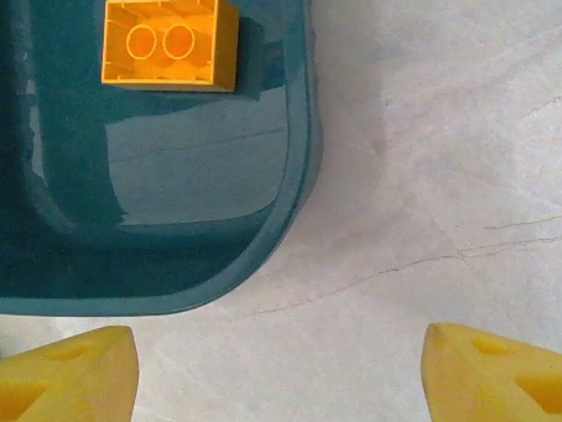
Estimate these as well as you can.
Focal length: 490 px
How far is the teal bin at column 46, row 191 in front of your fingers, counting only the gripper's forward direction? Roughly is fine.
5 in more.
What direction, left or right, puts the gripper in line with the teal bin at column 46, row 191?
The answer is left.
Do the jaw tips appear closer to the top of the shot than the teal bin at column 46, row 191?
No.
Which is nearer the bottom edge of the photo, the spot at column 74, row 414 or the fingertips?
The spot at column 74, row 414 is nearer the bottom of the photo than the fingertips.
